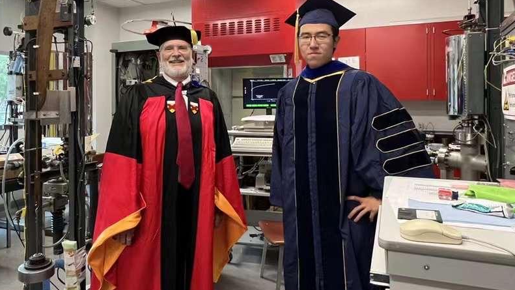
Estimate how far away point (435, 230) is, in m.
0.624
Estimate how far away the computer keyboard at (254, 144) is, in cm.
282.6
